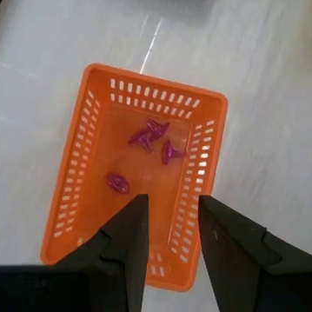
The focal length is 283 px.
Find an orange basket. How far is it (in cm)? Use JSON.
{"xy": [77, 173], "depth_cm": 23.5}
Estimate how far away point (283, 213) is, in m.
0.275
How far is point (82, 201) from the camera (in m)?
0.254
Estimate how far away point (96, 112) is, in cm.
25.1
